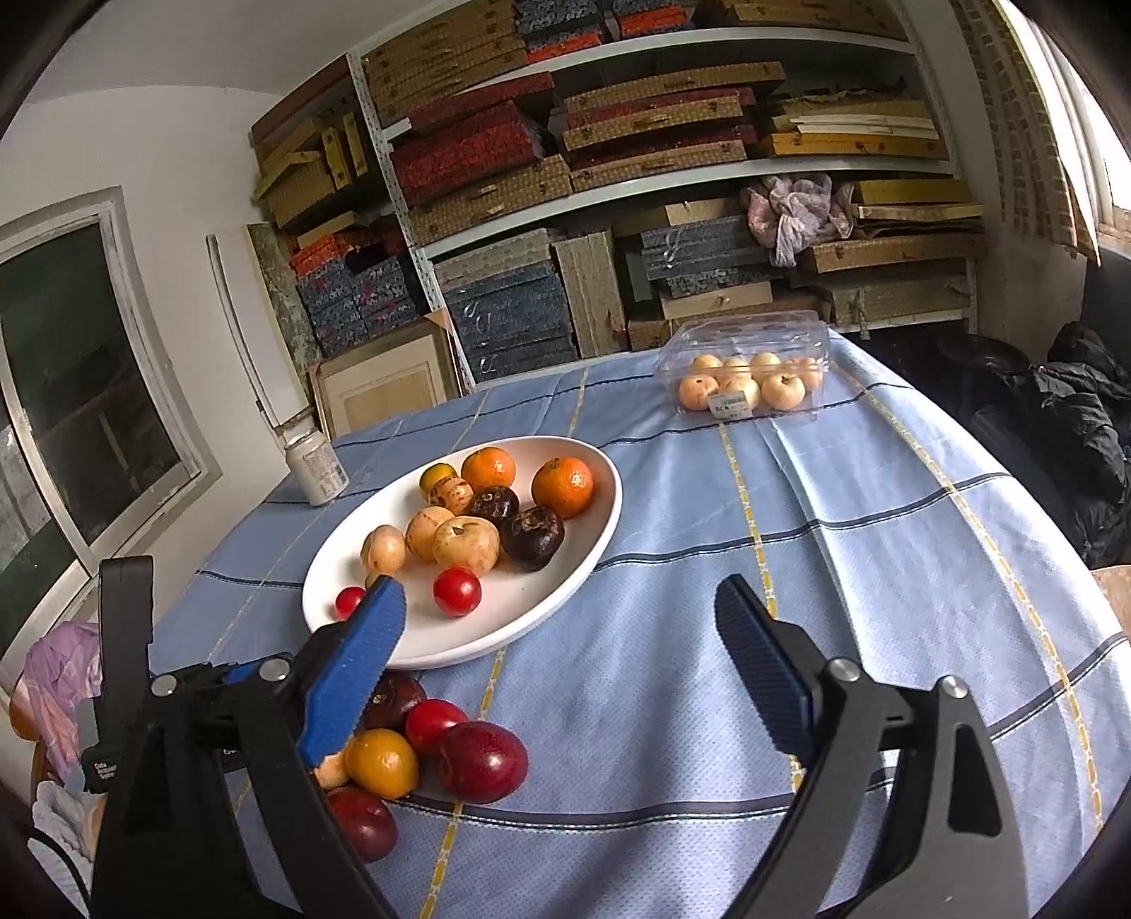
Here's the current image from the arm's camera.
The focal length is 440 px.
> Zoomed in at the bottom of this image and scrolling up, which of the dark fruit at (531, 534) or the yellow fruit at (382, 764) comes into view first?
the yellow fruit
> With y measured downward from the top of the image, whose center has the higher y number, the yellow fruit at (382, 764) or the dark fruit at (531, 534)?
the yellow fruit
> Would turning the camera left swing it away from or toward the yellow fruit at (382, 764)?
toward
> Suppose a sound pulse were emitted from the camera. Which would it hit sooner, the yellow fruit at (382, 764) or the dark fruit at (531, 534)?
the yellow fruit
